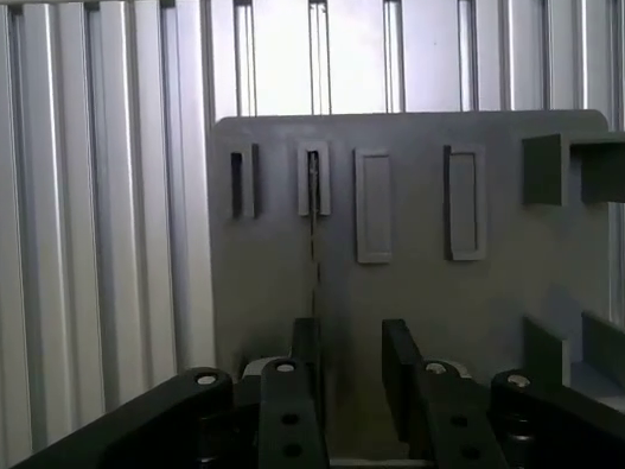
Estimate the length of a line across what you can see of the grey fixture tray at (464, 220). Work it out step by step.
Physical span ≈ 20.8 cm
Edge pixels: (213, 289), (607, 280)
Span in pixels = √((607 − 213)² + (289 − 280)²) = 394 px
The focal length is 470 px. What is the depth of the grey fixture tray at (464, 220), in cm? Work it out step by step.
Distance from the camera = focal length × physical span ÷ span in pixels = 470 × 20.8 ÷ 394 = 24.8 cm
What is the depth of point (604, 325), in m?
0.229
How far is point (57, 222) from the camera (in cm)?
24.7
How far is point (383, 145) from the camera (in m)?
0.241
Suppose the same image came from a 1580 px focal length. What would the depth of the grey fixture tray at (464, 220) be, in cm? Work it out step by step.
Distance from the camera = focal length × physical span ÷ span in pixels = 1580 × 20.8 ÷ 394 = 83.4 cm
